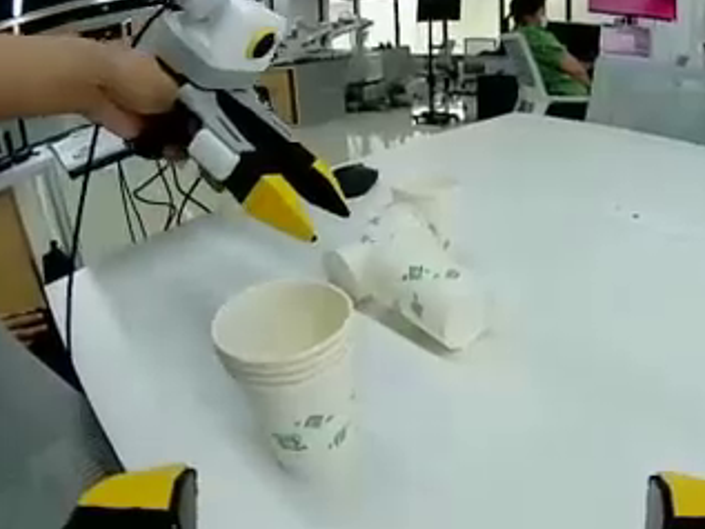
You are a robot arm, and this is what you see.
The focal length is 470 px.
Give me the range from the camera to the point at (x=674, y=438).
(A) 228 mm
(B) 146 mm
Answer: (A)
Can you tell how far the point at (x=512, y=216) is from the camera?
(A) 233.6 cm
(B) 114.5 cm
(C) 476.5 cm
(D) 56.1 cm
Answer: (D)
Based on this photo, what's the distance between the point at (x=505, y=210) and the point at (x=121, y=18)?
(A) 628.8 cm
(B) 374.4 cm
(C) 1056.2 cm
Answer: (A)
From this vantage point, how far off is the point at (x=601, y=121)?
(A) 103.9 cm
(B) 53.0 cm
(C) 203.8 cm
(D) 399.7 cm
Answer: (A)
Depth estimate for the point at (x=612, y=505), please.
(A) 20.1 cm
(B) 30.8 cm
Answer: (A)
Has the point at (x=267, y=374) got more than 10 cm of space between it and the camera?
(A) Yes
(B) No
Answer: (A)
